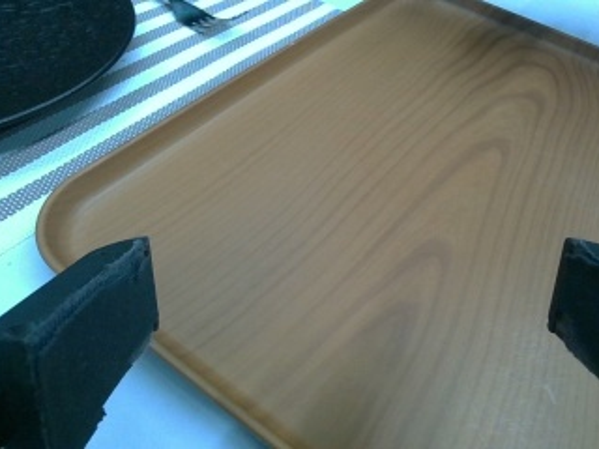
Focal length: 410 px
range to the spot at (403, 330) (m)	0.159
range to the bare tray at (405, 141) (m)	0.231
farther from camera (the plate at (4, 55) vs the spot at (345, 268))	plate at (4, 55)
farther one between the spot at (130, 158) and the spot at (216, 330)	spot at (130, 158)
the spot at (292, 416) distance from viewpoint (m)	0.135
the spot at (4, 25)-the spot at (442, 199) closer to camera	spot at (442, 199)
the plate at (4, 55) → the bare tray at (405, 141) length (m)	0.229
